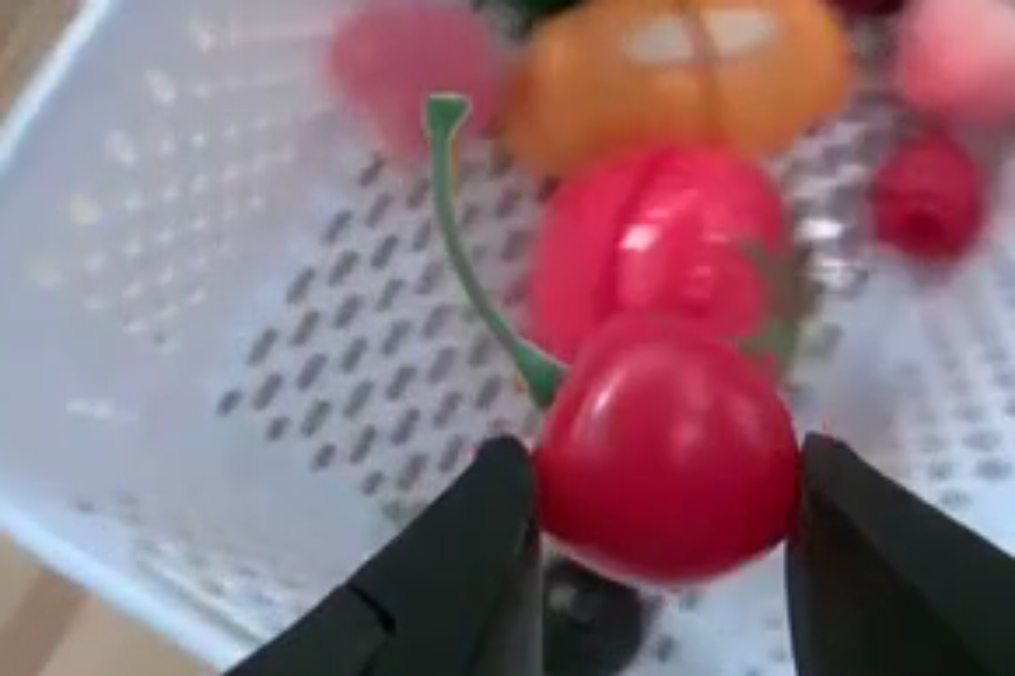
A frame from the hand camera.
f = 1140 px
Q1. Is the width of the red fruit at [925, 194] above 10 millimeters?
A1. Yes

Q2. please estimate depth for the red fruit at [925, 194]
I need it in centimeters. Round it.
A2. 23 centimeters

